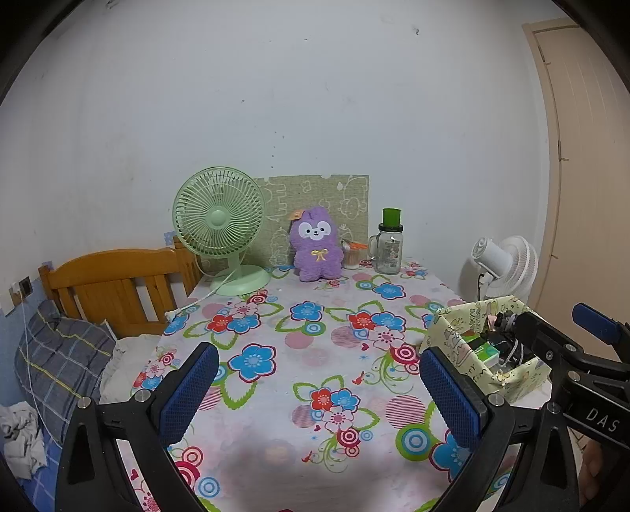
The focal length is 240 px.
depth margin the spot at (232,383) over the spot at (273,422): 0.062 metres
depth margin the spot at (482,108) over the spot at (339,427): 0.371 metres
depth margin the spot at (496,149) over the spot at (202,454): 0.495 metres
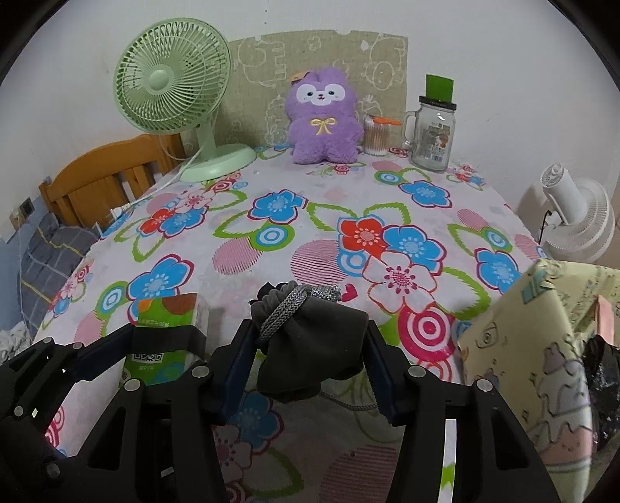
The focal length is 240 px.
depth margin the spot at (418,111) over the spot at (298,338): 0.233 metres
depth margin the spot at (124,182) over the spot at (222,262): 0.347 metres
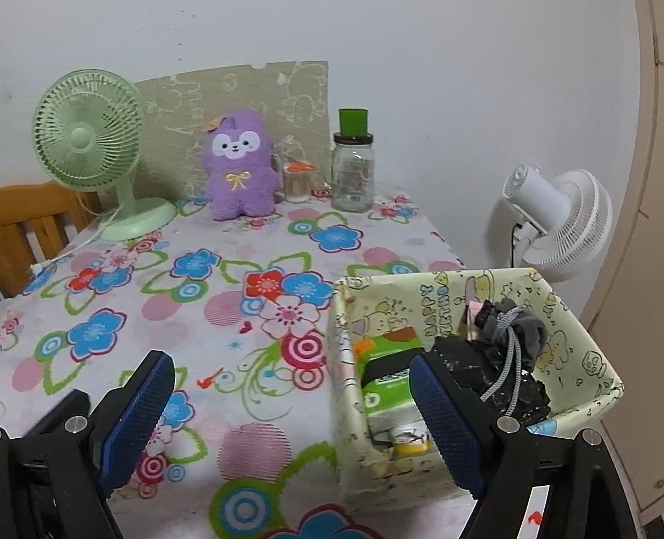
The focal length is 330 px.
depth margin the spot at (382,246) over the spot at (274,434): 0.258 metres
